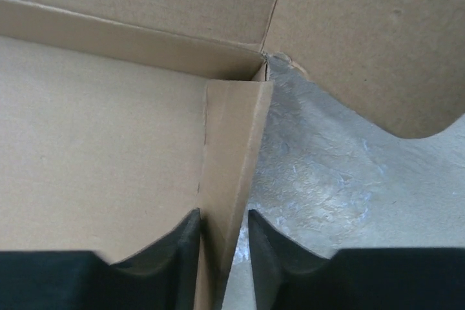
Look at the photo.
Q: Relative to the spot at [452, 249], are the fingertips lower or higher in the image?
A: higher
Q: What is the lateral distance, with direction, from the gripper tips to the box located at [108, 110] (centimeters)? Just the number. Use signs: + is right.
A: -6.7
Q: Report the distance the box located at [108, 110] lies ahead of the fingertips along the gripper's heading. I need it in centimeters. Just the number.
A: 4.8
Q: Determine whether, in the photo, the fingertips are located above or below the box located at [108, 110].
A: below
